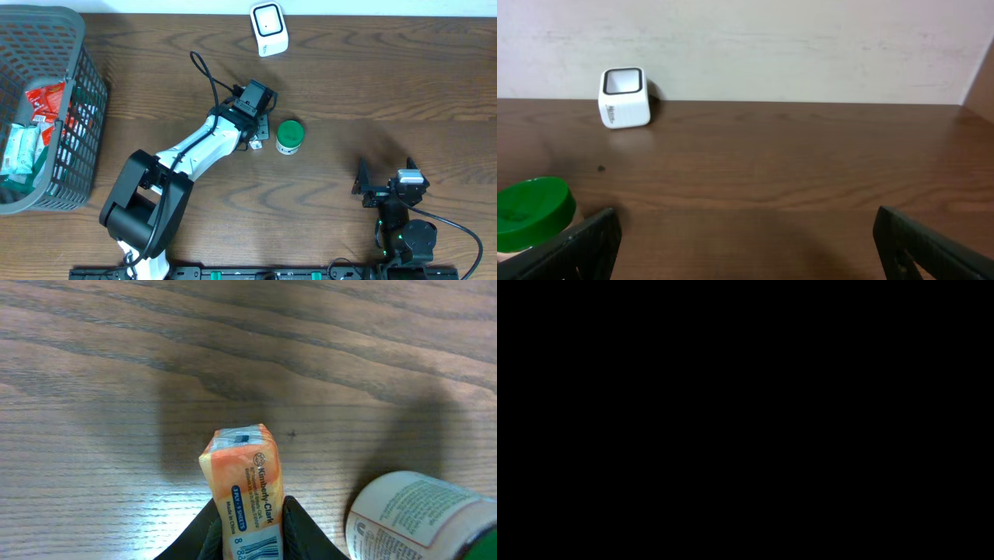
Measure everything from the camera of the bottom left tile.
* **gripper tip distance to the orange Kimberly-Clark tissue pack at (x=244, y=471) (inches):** 1.0
